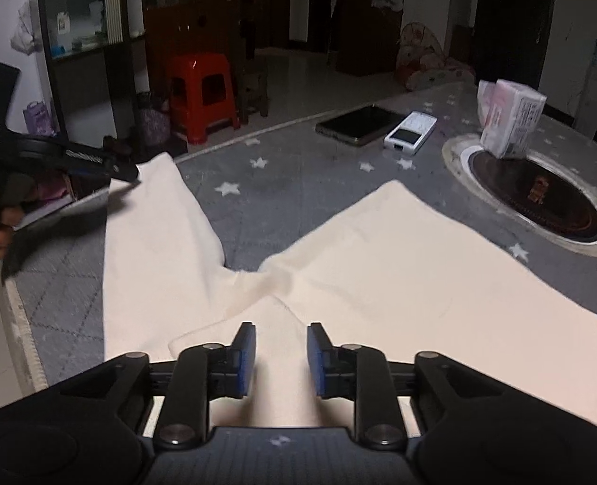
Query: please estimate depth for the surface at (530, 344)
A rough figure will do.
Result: about 21 cm
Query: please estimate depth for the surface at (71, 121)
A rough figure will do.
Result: about 148 cm
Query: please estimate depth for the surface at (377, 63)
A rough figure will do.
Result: about 359 cm
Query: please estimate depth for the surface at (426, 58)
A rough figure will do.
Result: about 330 cm
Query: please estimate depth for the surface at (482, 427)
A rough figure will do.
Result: about 5 cm
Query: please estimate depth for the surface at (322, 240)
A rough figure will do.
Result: about 28 cm
